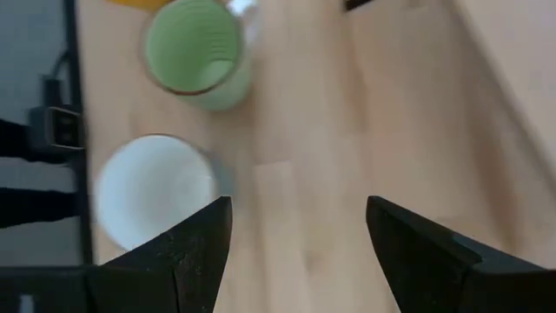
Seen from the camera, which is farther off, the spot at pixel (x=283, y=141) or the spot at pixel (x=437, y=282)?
the spot at pixel (x=283, y=141)
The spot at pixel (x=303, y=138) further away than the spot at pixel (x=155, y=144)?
yep
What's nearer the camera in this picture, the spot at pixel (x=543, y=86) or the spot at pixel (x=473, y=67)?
the spot at pixel (x=543, y=86)
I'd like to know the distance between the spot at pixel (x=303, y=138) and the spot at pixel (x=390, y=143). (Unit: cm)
9.7 cm
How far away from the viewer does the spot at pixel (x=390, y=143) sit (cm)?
31.5 cm
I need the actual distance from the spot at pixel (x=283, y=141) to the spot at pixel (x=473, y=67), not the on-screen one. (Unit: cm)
23.2 cm
